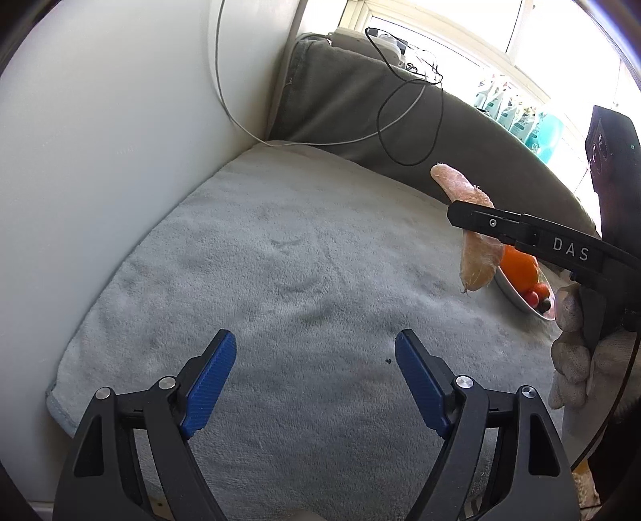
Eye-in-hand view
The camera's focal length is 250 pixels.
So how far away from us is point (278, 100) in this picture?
0.338 m.
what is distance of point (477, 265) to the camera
0.135 m.
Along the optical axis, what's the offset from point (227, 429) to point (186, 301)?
0.045 m.
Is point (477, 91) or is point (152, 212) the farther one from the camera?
Point (477, 91).
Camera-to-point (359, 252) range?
0.235 m.
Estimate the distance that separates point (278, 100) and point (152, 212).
0.288 m.
